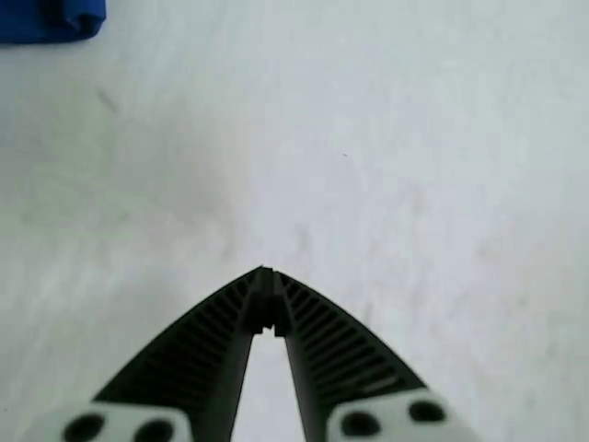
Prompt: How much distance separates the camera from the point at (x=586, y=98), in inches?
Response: 7.1

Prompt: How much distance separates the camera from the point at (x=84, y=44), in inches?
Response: 5.9

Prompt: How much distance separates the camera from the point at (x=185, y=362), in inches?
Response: 3.5

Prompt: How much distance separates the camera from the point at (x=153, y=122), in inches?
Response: 6.1

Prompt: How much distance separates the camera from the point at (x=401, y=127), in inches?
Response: 6.6

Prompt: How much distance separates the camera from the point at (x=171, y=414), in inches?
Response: 2.9

